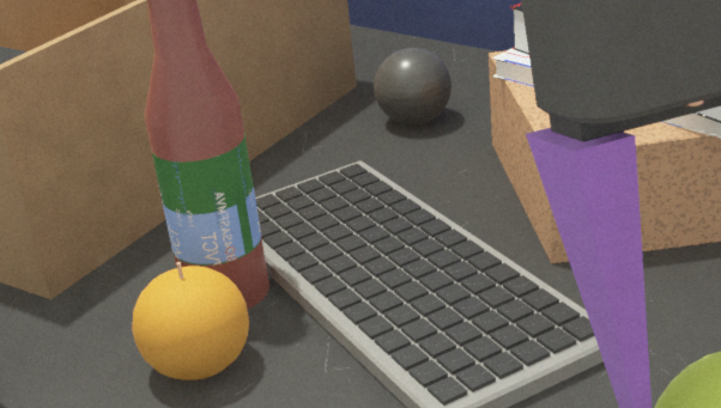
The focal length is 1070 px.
Pick the farther one: the keyboard at [420, 298] or the ball at [412, 86].
=> That would be the ball.
Distance between the surface at [416, 187] and the bottle at [199, 138] please
Measure in cm.
=> My estimate is 24.1 cm.
I need to know which of the surface at [489, 121] and the surface at [401, 397] is farther from the camera.
=> The surface at [489, 121], it's more distant.
Which is the far one, the bottle at [199, 138] or the surface at [137, 189]?
=> That's the surface at [137, 189].
Quick check: how far is the ball at [412, 86] from the surface at [489, 121], in cm?
=> They're about 8.1 cm apart.
Is it more than 50 cm from the camera to the surface at [547, 20]? (Y/N)
=> N
What's the range from the camera to the surface at [159, 152], in cm?
=> Roughly 66.0 cm.
